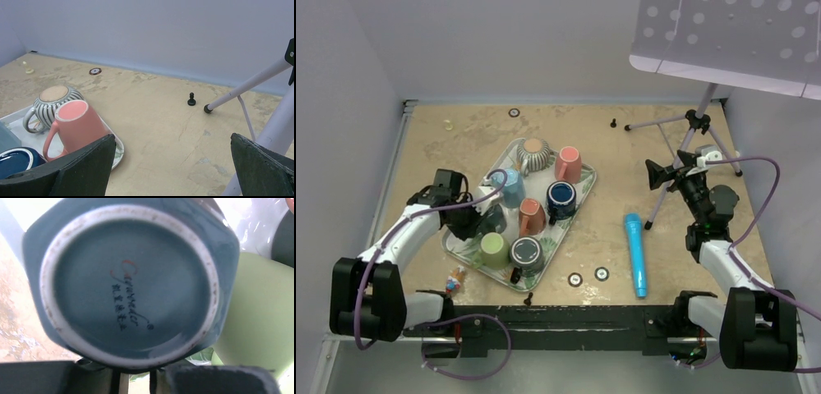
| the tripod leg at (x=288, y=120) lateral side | right |
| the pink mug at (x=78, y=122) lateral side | left |
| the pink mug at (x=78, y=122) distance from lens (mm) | 334 |
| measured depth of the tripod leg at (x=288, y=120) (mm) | 161 |
